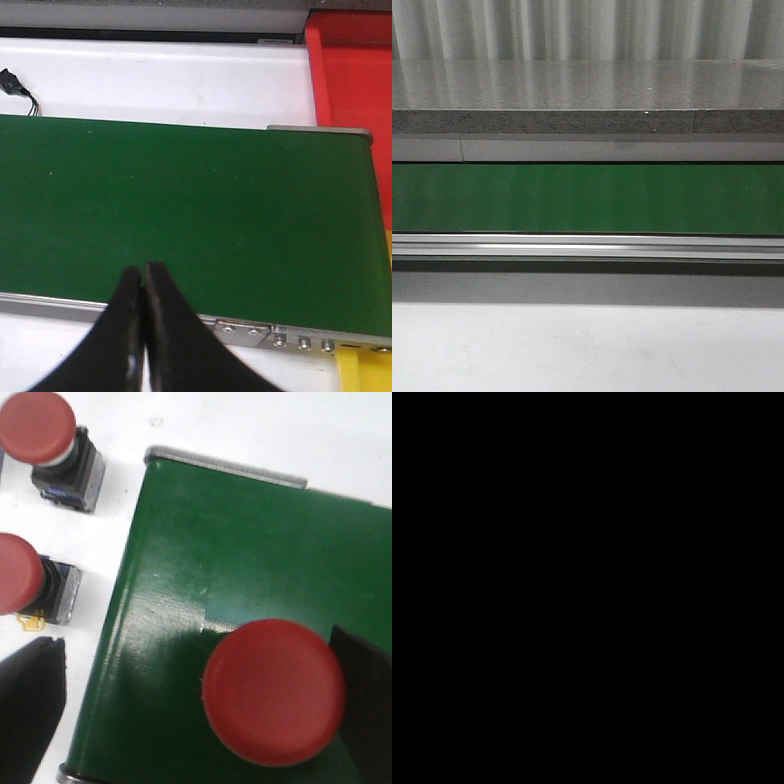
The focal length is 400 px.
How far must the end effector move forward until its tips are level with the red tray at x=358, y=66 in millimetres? Approx. 348 mm.
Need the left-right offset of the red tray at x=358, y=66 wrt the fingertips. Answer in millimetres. For the red tray at x=358, y=66: 224 mm to the right.
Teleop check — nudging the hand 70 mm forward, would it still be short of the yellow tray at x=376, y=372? yep
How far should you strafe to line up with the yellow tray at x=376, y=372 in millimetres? Around 164 mm to the right.
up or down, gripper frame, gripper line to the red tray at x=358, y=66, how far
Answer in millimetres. Nudge it 39 mm up.
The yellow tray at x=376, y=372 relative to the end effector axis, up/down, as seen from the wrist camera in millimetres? The yellow tray at x=376, y=372 is 154 mm down.
